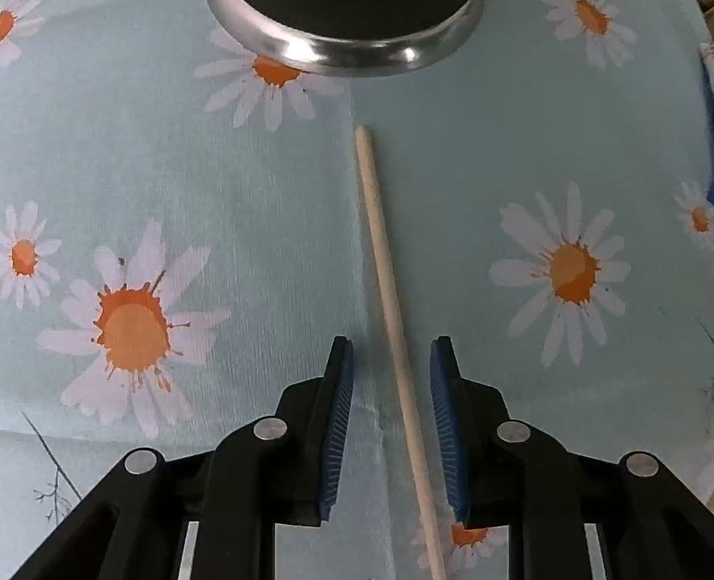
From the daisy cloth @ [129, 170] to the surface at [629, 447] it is 22.0 cm.
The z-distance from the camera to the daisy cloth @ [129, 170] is 12.5 cm.
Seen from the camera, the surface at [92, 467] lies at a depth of 11.8 cm.
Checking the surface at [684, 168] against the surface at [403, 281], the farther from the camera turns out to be the surface at [684, 168].
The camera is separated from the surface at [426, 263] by 13.7 cm.
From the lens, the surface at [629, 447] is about 14.5 cm away.
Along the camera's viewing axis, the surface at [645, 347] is 14.8 cm out.
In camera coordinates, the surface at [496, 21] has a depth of 14.7 cm.
